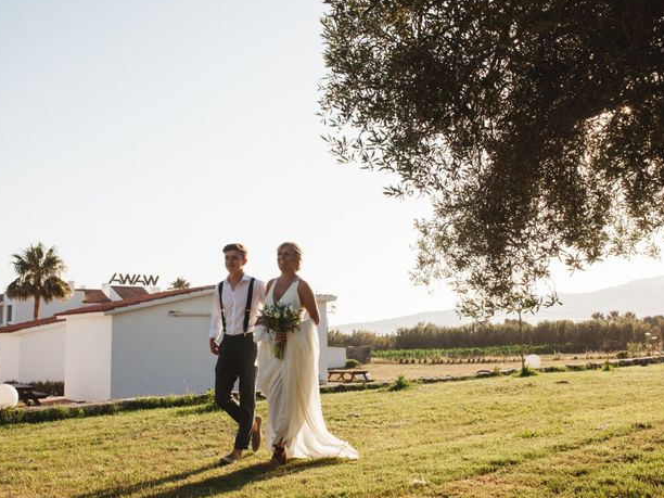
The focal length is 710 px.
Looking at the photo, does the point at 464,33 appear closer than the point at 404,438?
Yes

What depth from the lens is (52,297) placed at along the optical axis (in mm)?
52326

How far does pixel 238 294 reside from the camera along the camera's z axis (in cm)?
800

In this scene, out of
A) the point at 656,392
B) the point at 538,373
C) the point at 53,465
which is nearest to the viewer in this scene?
the point at 53,465

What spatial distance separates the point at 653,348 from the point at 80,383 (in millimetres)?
39165

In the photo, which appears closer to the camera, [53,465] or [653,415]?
[53,465]

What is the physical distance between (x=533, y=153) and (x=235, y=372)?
396 cm

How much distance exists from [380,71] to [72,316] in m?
24.1

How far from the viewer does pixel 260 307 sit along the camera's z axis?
8103 mm

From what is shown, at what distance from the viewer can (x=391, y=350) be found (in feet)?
232

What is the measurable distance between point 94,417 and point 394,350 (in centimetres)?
5748

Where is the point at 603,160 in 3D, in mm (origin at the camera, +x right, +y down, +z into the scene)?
(2517, -824, 6583)

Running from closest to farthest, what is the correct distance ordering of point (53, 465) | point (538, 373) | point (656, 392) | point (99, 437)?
point (53, 465) < point (99, 437) < point (656, 392) < point (538, 373)

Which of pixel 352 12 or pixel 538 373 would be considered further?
pixel 538 373

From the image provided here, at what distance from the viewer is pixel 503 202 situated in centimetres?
666

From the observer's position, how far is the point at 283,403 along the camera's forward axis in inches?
296

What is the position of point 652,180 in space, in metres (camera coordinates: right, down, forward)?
(2.94, -0.63, 6.51)

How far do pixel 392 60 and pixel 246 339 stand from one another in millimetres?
3426

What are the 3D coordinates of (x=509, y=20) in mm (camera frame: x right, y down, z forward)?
(1421, -1833, 5687)

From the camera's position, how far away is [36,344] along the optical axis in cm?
3593

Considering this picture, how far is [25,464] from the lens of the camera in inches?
329

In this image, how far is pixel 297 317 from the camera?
298 inches

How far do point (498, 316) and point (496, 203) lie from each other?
1.90 metres
